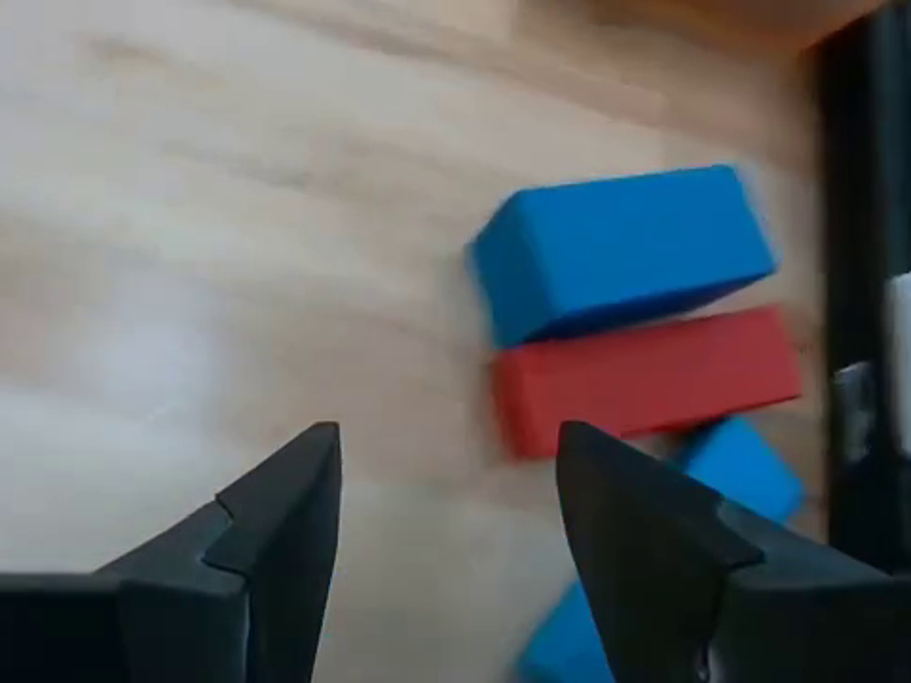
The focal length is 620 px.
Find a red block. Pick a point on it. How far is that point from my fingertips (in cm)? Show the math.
Where the fingertips would meet: at (447, 450), depth ≈ 10.9 cm
Red block: at (657, 378), depth ≈ 14.1 cm
Ahead = object depth − fingertip depth = 14.1 − 10.9 = 3.2 cm
Right of the fingertips ≈ 5.1 cm
Down from the fingertips ≈ -1.1 cm
Distance = √(ahead² + right² + down²) = √(3.2² + 5.1² + (-1.1)²) = 6.1 cm
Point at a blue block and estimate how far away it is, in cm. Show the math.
Location: (602, 255)
Opposite edges: (477, 276), (757, 221)
Apparent size = √((757 − 477)² + (276 − 221)²) = 285 px
True size ≈ 6.4 cm
Distance = focal length × true size / apparent size = 620 × 6.4 / 285 = 13.9 cm
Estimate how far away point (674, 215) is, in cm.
13.6
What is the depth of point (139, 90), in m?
0.145
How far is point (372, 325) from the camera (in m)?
0.143
